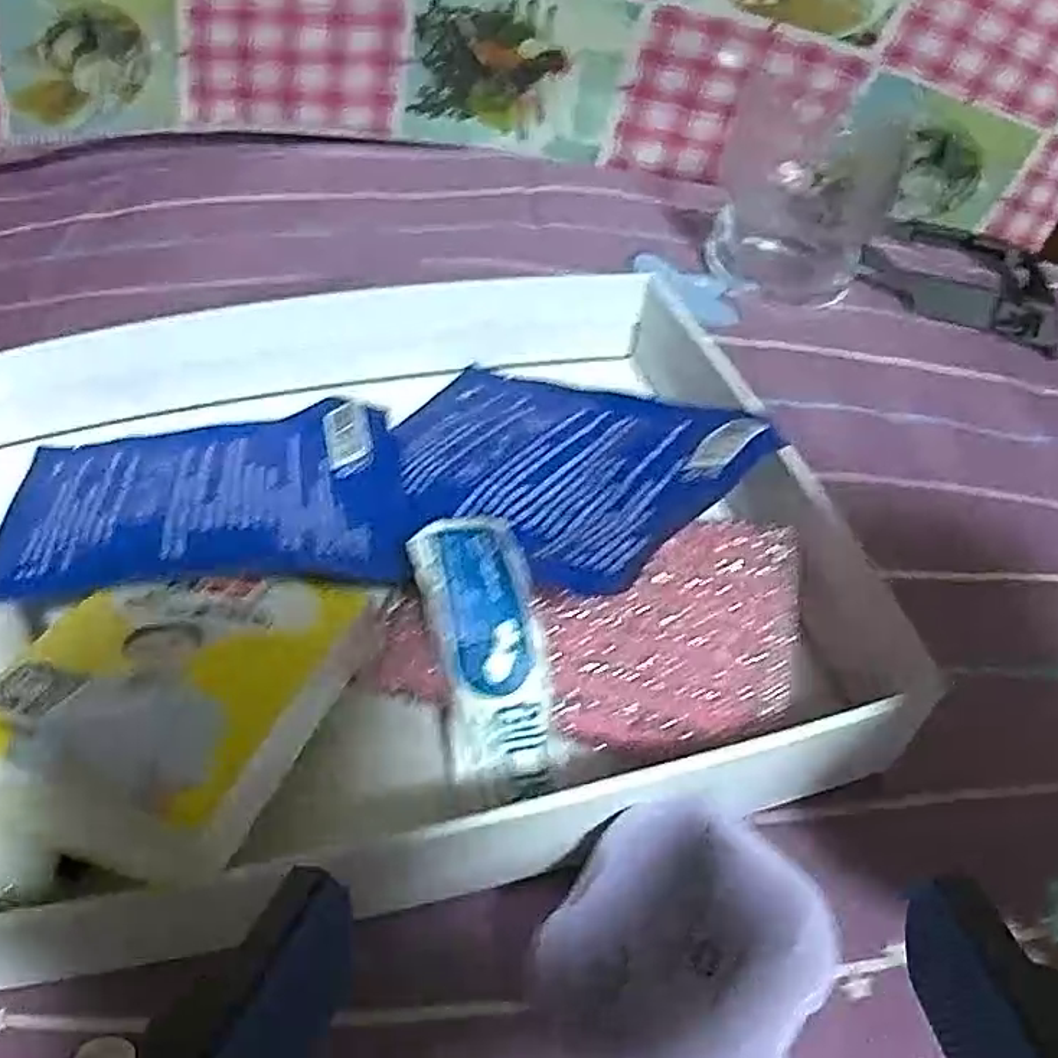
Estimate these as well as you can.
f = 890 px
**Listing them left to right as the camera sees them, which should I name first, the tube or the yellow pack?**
the yellow pack

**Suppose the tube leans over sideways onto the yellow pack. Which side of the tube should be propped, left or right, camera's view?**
left

